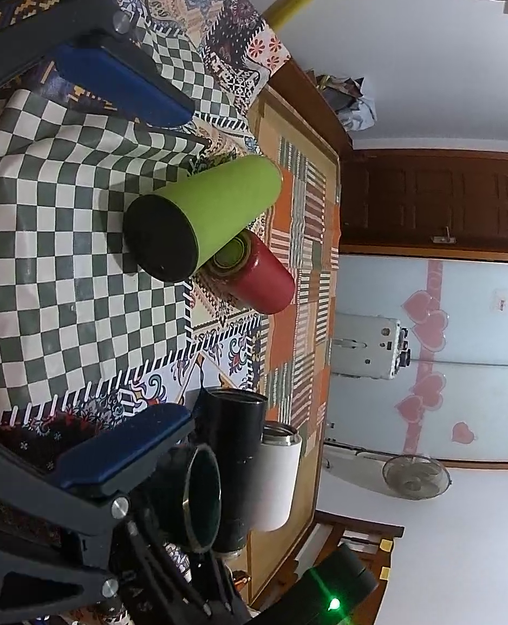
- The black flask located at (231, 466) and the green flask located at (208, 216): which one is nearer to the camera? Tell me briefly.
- The green flask is nearer.
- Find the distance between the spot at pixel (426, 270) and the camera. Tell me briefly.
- The camera is 195.7 cm from the spot at pixel (426, 270).
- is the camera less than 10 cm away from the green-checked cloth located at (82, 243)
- No.
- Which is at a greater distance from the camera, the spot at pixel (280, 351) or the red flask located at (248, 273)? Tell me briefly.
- Probably the spot at pixel (280, 351).
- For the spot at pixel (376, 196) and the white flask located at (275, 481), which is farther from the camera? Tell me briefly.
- Farther: the spot at pixel (376, 196)
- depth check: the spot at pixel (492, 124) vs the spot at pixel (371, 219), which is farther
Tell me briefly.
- the spot at pixel (371, 219)
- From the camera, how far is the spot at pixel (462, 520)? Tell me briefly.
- Depth: 138.4 cm.
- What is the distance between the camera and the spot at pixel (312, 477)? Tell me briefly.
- 150.8 cm from the camera.
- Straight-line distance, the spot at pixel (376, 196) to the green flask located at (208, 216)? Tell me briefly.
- approx 272.0 cm
